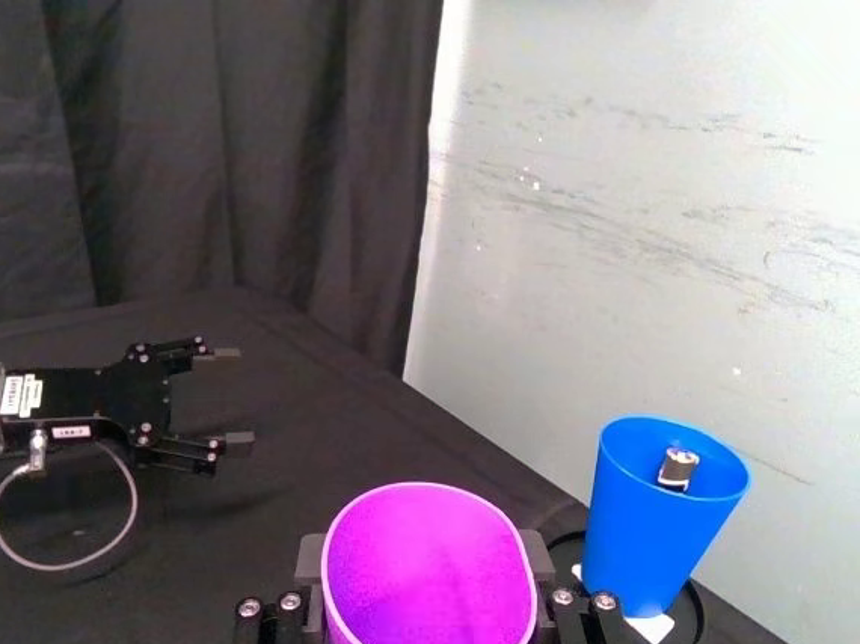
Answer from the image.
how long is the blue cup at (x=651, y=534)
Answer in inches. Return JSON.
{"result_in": 3.7}

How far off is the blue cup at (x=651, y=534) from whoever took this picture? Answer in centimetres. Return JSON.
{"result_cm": 25.3}

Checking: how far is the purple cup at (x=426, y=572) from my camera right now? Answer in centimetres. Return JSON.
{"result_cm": 16.7}

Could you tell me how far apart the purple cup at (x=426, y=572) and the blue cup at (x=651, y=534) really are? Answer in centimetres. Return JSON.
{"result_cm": 13.6}

